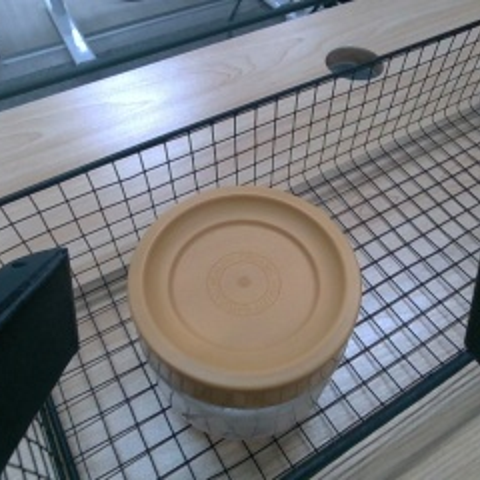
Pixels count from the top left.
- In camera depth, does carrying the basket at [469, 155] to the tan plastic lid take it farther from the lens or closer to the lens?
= closer
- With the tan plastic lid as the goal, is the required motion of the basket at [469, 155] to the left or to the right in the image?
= left
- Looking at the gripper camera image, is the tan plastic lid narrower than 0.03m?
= No
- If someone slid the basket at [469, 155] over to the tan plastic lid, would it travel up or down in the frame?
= down
